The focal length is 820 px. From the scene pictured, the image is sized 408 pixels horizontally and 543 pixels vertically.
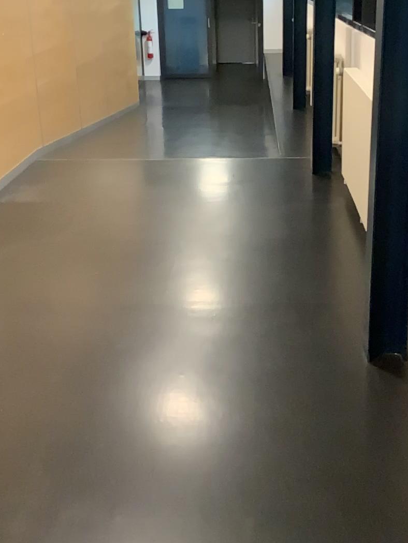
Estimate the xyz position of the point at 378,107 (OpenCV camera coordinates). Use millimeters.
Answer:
(639, -602, 2969)

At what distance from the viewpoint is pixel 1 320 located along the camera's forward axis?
371 centimetres

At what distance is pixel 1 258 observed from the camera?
452cm

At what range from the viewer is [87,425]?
9.26 feet

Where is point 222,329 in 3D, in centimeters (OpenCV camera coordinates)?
(8, 25, 352)

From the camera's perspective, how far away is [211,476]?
2.52 metres

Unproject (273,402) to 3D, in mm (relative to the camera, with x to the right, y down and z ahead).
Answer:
(247, 466, 2924)

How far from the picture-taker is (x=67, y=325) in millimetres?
3627

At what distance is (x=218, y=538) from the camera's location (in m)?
2.24

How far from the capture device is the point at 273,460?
2578 mm

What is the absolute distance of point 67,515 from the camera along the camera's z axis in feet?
7.79

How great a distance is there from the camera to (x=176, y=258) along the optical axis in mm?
4391
